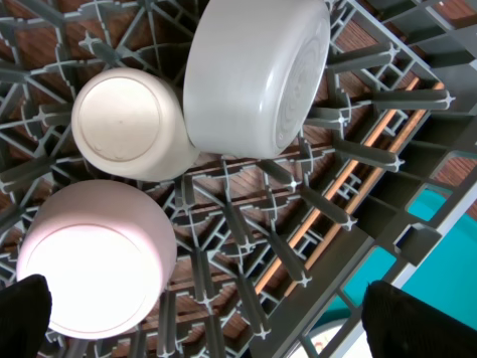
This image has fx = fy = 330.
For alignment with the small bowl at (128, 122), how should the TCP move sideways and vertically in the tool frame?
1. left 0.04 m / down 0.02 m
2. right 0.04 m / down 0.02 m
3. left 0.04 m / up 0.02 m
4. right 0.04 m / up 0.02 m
3
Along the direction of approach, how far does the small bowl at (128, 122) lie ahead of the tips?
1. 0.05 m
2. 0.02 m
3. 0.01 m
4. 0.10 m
4
